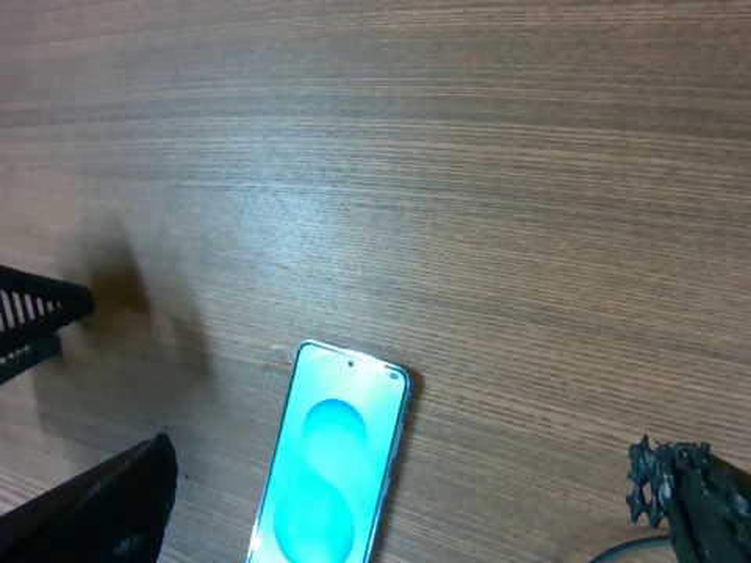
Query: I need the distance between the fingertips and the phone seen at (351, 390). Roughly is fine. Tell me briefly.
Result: Distance is 18cm.
